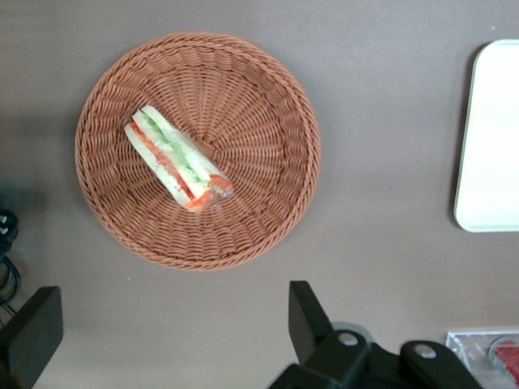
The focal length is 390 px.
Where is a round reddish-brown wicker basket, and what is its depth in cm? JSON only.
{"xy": [228, 95], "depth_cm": 49.5}
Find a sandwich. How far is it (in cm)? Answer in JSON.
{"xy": [191, 177], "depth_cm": 41.0}
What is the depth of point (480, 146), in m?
0.533
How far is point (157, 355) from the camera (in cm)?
58.8
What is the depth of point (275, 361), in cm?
59.8
